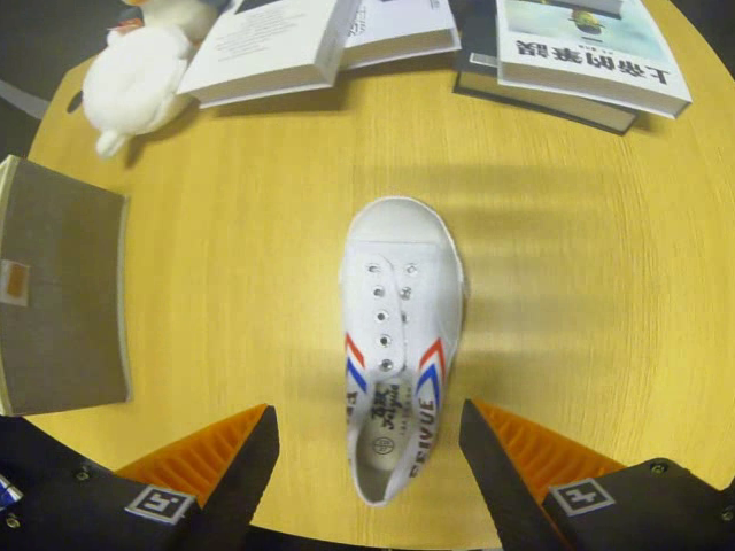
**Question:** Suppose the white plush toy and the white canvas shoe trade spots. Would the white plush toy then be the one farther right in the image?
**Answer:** yes

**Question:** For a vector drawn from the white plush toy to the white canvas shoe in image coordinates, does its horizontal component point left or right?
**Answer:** right

